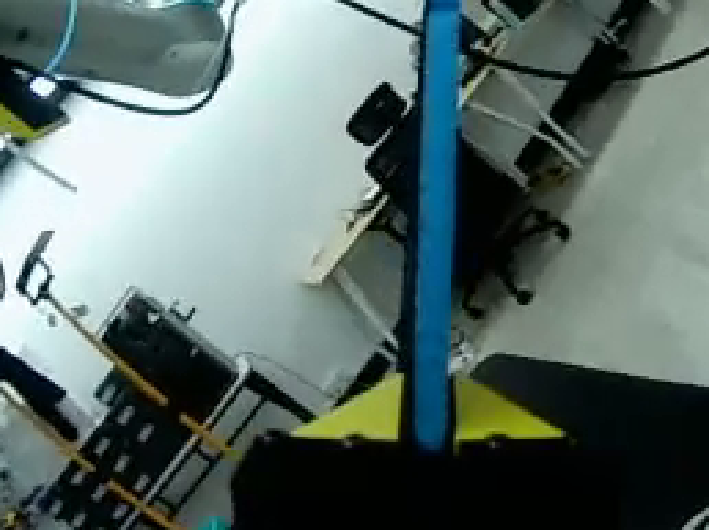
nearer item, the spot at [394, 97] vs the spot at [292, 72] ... the spot at [394, 97]
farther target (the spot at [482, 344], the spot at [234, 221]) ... the spot at [234, 221]
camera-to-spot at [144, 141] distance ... 3.05 m
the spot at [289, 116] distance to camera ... 3.23 m
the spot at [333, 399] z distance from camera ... 3.28 m
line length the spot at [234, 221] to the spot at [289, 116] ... 0.68 m
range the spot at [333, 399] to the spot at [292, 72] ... 1.90 m
